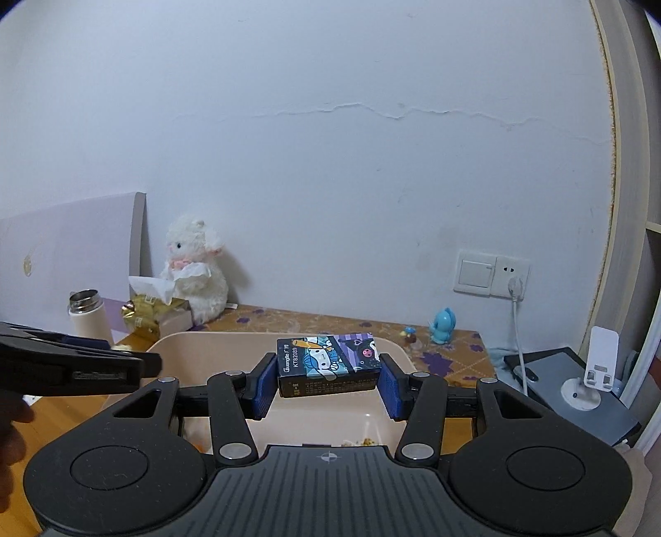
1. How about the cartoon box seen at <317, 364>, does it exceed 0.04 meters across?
No
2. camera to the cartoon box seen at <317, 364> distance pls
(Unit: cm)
Depth: 12.8 centimeters.
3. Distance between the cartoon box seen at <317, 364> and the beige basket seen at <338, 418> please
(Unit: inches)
Roughly 11.3 inches in a straight line.
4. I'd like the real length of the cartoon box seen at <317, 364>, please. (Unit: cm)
Somewhere around 4.3 centimeters.
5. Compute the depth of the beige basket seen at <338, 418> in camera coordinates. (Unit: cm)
I'd estimate 38.1 centimeters.
